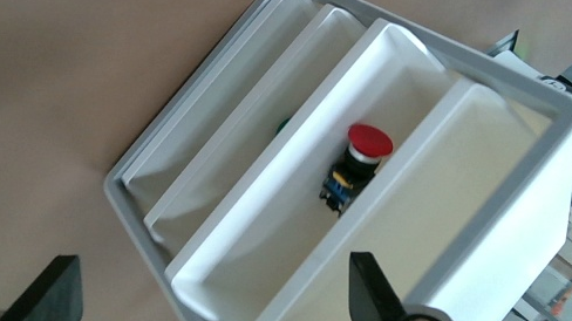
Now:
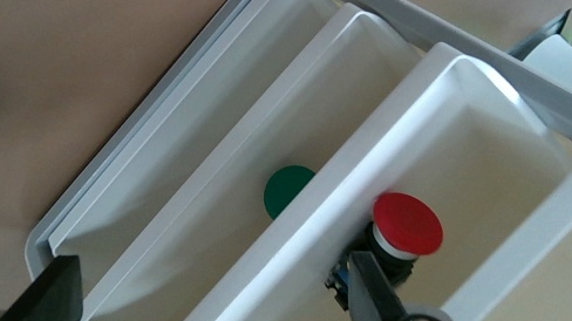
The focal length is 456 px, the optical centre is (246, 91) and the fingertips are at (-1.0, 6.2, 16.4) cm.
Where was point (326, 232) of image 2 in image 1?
[310, 155]
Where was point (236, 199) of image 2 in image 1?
[255, 143]
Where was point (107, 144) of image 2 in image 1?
[161, 111]
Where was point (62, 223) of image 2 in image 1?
[131, 166]
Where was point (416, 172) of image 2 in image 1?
[375, 111]
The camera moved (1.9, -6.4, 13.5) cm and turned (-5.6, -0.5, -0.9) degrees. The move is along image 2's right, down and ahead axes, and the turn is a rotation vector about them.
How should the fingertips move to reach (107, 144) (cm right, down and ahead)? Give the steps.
Same point in image 1: (161, 111)
Lens distortion: small
Without the rotation = (161, 111) rotated by (5.6, 0.5, 0.9) degrees = (165, 65)
Parallax in y = 65 - 144 = -79 px
Pixels from centre = 65 - 91 = -26 px
Depth = (focal length × move down - pixels from centre × move ahead) / parallax = (456 × (-6.4) - (-26) × 13.5) / (-79) = (-2918.4 - (-351)) / (-79) = -2567.4 / (-79) = 32.5 cm
Right of the camera = (x - centre x) × depth / focal length = (107 - 246) × 32.5 / 456 = -9.9 cm
Down from the camera = (y - centre y) × depth / focal length = (144 - 91) × 32.5 / 456 = 3.8 cm
Offset = (right, down, depth) - fingertips = (-9.9, 3.8, 32.5) - (-1.0, 6.2, 16.4) = (-8.9, -2.4, 16.1) cm
Is that point where the fingertips would close? no
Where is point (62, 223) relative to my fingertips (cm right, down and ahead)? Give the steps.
Same point in image 1: (131, 166)
Lens distortion: small
Without the rotation = (131, 166) rotated by (5.6, 0.5, 0.9) degrees = (136, 119)
Parallax in y = 119 - 223 = -104 px
Pixels from centre = 119 - 91 = 28 px
Depth = (focal length × move down - pixels from centre × move ahead) / parallax = (456 × (-6.4) - 28 × 13.5) / (-104) = (-2918.4 - 378) / (-104) = -3296.4 / (-104) = 31.7 cm
Right of the camera = (x - centre x) × depth / focal length = (62 - 246) × 31.7 / 456 = -12.8 cm
Down from the camera = (y - centre y) × depth / focal length = (223 - 91) × 31.7 / 456 = 9.2 cm
Offset = (right, down, depth) - fingertips = (-12.8, 9.2, 31.7) - (-1.0, 6.2, 16.4) = (-11.8, 3.0, 15.3) cm
Is that point where the fingertips would close? no
